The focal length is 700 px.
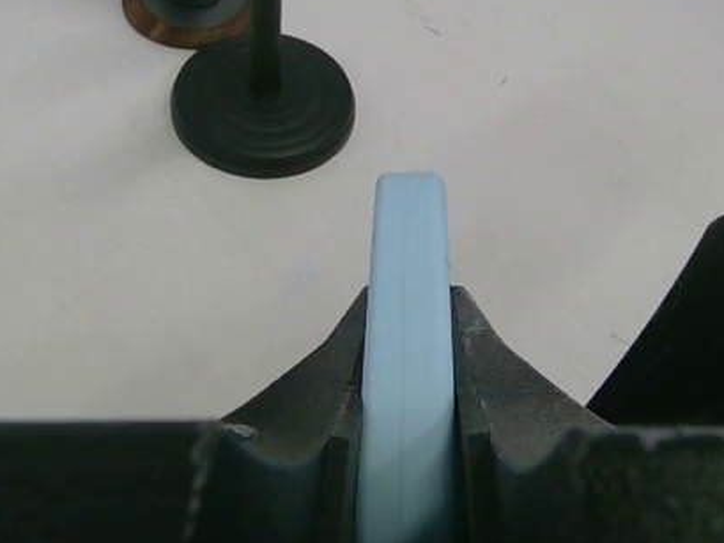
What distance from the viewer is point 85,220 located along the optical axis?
38.3 cm

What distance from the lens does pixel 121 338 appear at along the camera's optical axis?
1.154 feet

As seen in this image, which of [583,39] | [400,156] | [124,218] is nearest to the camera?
[124,218]

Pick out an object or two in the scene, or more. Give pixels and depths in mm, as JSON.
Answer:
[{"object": "light-blue phone", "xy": [406, 264], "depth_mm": 111}]

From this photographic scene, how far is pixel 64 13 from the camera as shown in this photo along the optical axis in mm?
461

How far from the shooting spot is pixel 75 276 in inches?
14.40

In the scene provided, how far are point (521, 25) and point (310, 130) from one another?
207 millimetres

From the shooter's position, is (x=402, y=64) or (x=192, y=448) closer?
(x=192, y=448)

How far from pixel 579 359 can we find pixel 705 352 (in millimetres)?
252

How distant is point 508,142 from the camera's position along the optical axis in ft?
1.47

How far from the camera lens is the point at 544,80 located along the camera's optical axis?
48.3 centimetres

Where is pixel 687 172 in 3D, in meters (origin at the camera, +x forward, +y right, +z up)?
(0.453, 0.223, 0.067)

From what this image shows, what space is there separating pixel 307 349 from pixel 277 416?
0.28 meters

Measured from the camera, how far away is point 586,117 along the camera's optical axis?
0.47 meters

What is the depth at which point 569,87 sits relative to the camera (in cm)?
48.3

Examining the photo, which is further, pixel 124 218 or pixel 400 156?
pixel 400 156

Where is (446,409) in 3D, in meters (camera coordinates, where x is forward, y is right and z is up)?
(0.093, 0.011, -0.018)

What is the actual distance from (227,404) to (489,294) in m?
0.15
